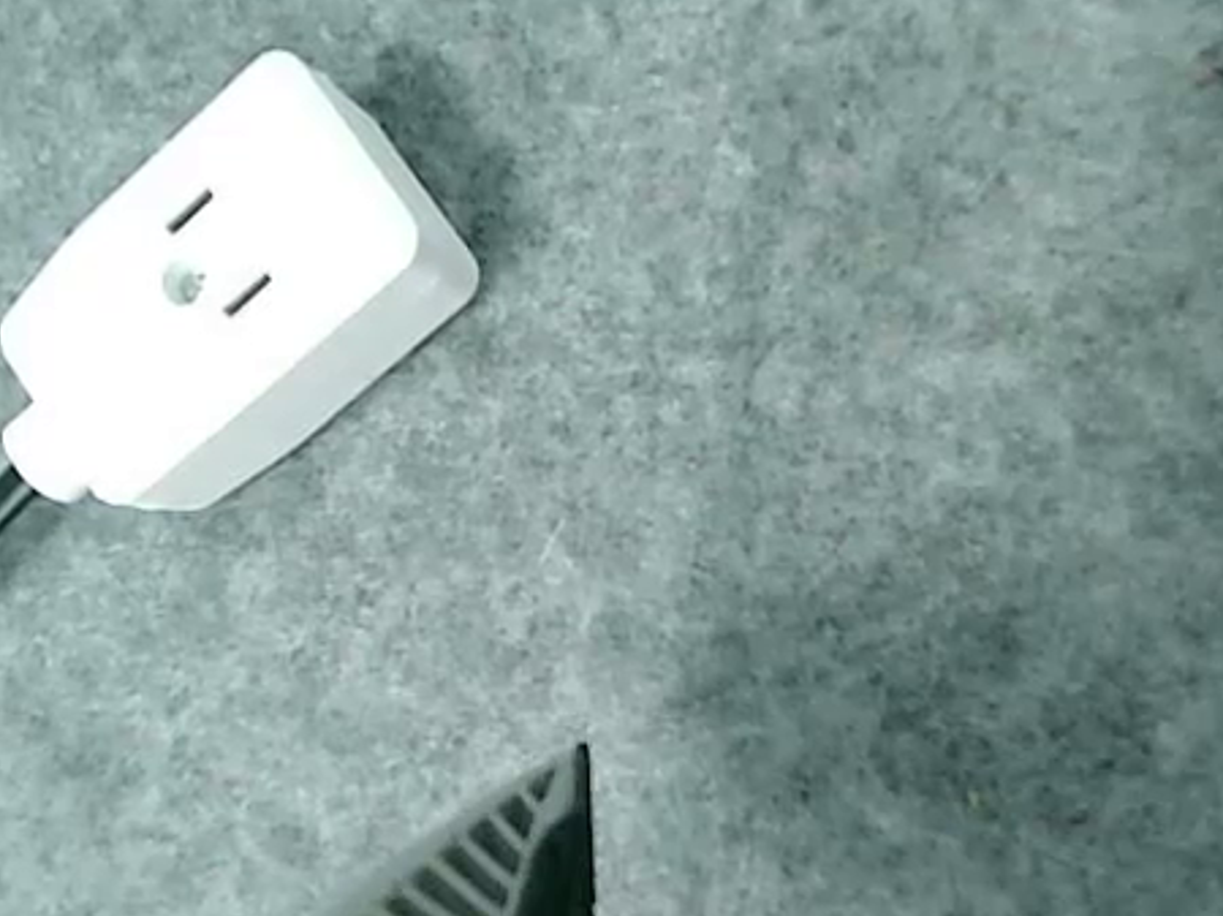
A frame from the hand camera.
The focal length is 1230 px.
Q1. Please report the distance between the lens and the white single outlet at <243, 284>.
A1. Its depth is about 10.9 centimeters.

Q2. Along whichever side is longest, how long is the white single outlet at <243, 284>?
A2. Around 4.8 centimeters long.

